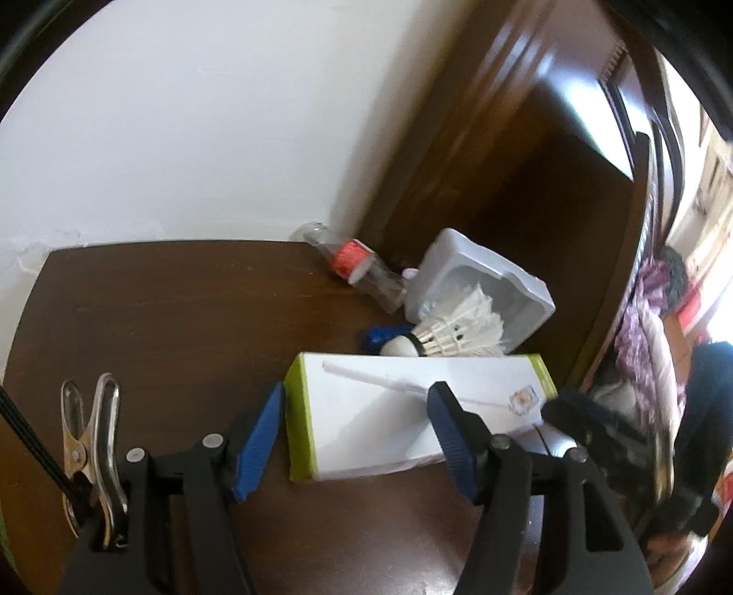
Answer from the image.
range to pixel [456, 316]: 169 mm
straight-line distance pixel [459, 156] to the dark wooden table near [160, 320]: 231 mm
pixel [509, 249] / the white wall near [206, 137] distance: 315 mm
